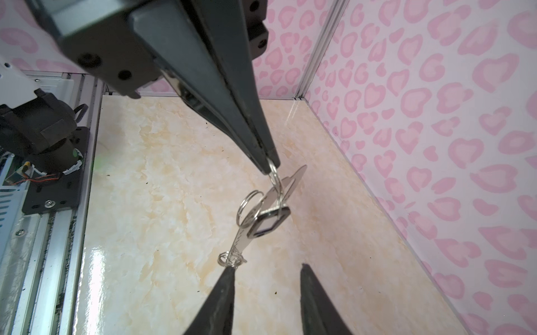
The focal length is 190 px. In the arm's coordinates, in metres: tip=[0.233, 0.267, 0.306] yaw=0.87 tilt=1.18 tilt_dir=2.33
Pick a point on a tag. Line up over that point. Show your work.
Tag: pixel (269, 221)
Going straight down, the gripper lands at: (217, 318)
Gap right in the picture ≈ 0.001 m
Gap up in the picture ≈ 0.025 m
Picture right, in the arm's axes = (cos(yaw), sin(yaw)) = (cos(0.87), sin(0.87)) = (0.645, 0.764)
Picture up, in the arm's axes = (-sin(yaw), cos(yaw)) = (-0.764, 0.645)
Move = gap right × picture right + gap up × picture up = 0.001 × (0.645, 0.764) + 0.025 × (-0.764, 0.645) = (-0.018, 0.017) m
Goal = tip + move = (0.233, 0.267) + (-0.018, 0.017) = (0.215, 0.284) m
Length of the move = √((-0.018)² + 0.017²) = 0.025 m
Lined up before moving (within 0.02 m)? 0.025 ≥ 0.02, so no
